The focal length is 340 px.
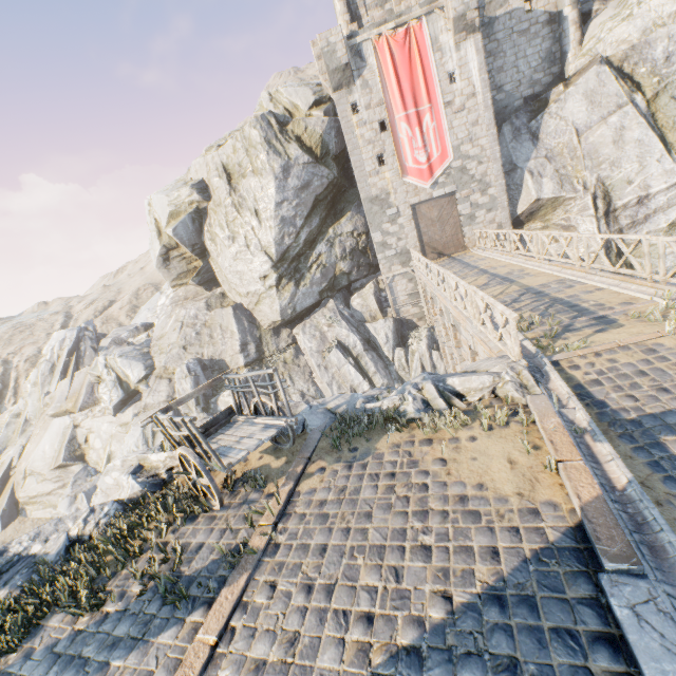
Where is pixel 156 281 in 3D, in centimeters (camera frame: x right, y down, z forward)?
(-2825, -881, 5272)

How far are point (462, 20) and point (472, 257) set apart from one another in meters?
13.2

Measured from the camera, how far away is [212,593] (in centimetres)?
413

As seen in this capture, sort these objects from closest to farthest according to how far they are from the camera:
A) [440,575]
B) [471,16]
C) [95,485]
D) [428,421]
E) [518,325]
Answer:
[440,575], [428,421], [518,325], [471,16], [95,485]

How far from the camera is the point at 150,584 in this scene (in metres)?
4.59

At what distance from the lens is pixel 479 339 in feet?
29.5

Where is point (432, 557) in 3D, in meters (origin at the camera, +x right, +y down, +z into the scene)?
(1.05, 2.43, 3.74)

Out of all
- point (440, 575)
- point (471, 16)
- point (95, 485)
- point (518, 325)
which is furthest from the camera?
point (95, 485)

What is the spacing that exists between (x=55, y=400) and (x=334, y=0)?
124 ft

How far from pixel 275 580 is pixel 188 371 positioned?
74.7 feet

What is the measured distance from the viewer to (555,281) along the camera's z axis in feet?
36.4

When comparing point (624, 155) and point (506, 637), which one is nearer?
point (506, 637)

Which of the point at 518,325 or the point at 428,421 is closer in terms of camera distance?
the point at 428,421

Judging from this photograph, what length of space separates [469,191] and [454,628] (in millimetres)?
23744

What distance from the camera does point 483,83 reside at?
66.2 ft

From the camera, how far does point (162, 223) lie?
28.7 m

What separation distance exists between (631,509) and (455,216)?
2228 centimetres

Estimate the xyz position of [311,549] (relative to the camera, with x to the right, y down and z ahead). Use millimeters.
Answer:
(-344, 2707, 4320)

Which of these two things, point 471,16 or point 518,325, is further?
point 471,16

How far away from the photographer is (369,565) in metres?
3.88

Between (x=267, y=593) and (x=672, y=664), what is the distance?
11.8 feet

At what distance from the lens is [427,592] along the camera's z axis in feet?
11.2

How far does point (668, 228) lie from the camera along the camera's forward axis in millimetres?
18344
